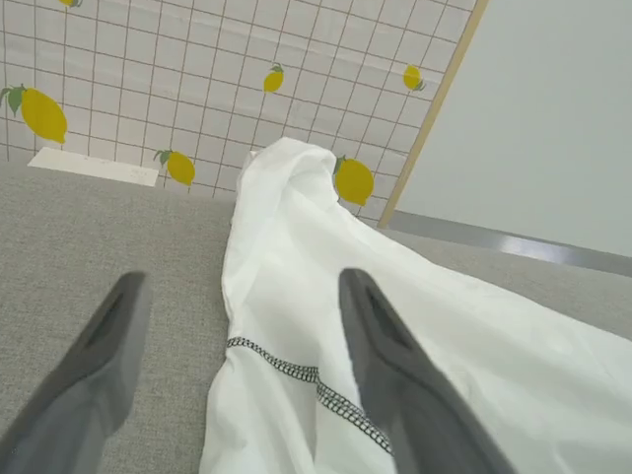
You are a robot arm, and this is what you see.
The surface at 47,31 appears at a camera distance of 73 centimeters.
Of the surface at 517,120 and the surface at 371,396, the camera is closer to the surface at 371,396.
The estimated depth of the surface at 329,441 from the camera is 21 centimeters.
